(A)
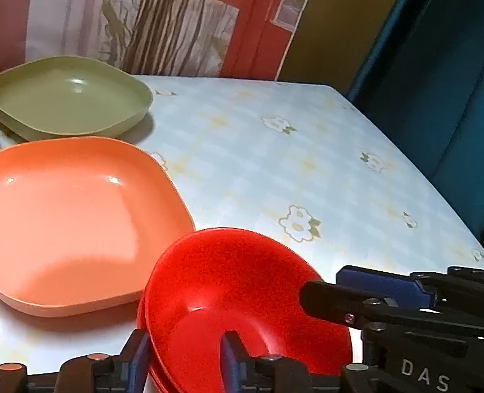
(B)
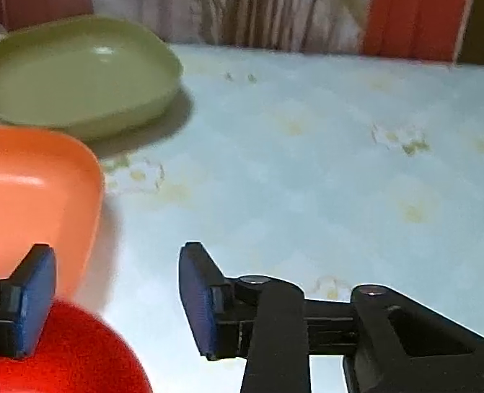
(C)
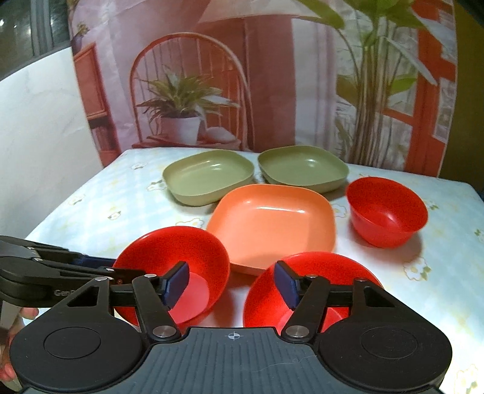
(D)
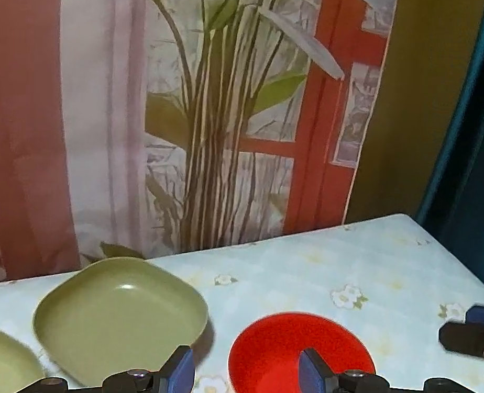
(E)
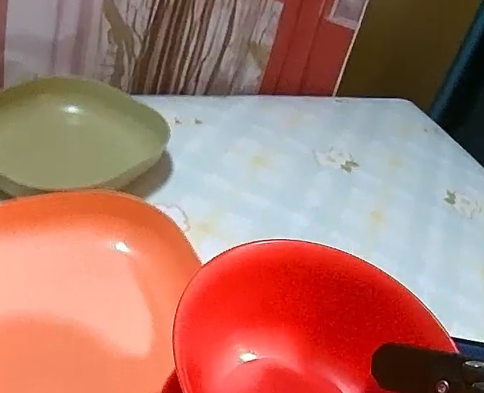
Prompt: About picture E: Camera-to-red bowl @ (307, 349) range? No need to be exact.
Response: 206 mm.

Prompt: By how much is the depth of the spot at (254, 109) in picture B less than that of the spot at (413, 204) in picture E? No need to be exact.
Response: 67 mm.

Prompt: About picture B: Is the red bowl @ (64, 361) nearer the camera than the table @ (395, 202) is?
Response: Yes.

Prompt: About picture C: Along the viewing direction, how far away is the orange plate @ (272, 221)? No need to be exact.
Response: 291 mm.

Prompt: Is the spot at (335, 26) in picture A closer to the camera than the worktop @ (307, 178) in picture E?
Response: No.

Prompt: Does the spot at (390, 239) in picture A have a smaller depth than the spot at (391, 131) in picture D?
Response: Yes.

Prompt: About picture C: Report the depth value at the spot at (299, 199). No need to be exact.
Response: 298 mm.

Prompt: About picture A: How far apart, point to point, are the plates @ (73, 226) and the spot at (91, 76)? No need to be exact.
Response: 209 mm.

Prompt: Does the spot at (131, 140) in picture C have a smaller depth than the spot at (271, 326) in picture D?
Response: No.

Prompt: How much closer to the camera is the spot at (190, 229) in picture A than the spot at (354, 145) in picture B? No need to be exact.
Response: 124 mm.

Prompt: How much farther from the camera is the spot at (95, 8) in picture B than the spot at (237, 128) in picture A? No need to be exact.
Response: 88 mm.

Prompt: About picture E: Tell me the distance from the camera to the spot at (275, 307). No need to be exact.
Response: 203 mm.

